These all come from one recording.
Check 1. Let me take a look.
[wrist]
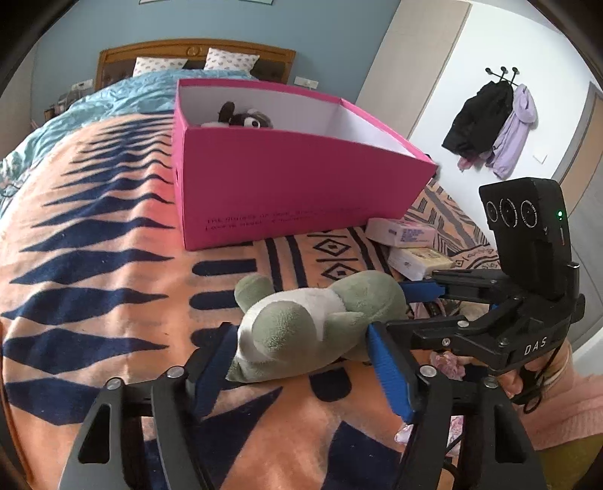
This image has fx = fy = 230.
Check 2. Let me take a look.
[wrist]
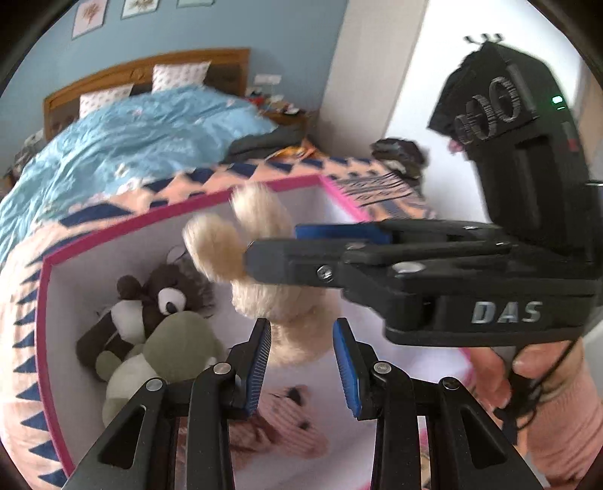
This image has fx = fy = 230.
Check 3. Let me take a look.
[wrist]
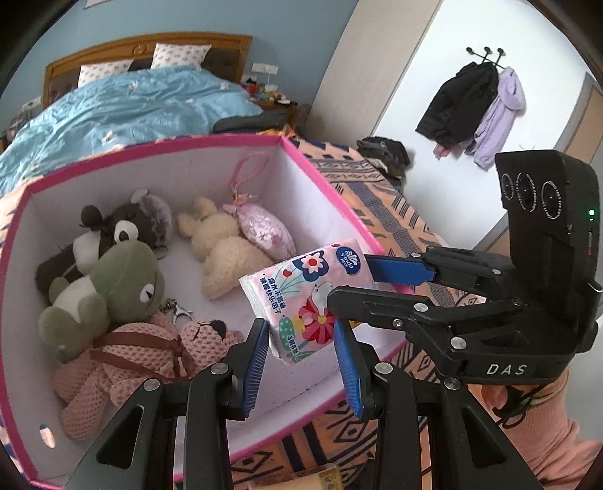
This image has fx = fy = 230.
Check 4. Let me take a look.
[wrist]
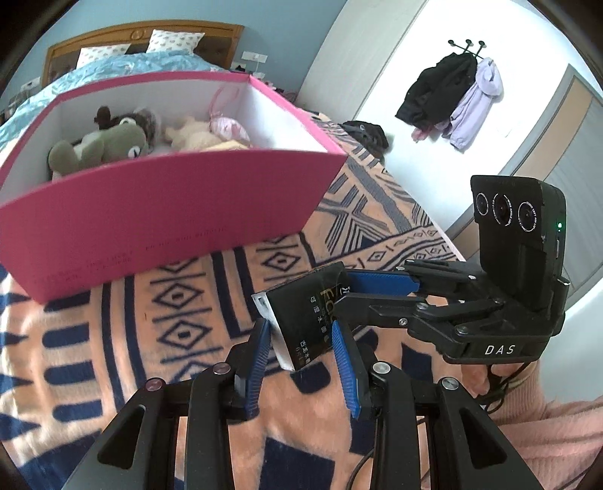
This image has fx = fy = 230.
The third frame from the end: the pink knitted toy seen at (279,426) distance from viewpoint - 12.7 centimetres
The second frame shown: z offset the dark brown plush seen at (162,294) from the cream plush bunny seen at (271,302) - 5.6 centimetres
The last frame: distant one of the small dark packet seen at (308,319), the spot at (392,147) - The spot at (392,147)
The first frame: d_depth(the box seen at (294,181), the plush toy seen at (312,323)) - 6.6 centimetres
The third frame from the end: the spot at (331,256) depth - 7.2 centimetres
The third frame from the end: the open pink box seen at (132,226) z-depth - 15.2 centimetres
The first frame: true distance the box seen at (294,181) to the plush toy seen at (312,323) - 11.3 centimetres
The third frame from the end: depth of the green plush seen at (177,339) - 14.5 centimetres
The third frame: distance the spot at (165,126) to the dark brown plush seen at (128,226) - 66.1 centimetres
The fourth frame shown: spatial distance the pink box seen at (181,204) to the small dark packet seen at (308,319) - 10.6 centimetres
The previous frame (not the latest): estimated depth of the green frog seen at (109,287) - 12.4 centimetres
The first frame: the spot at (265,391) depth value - 12.6 centimetres
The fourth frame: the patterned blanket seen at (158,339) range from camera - 13.9 centimetres
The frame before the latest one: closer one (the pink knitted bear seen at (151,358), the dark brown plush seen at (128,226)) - The pink knitted bear
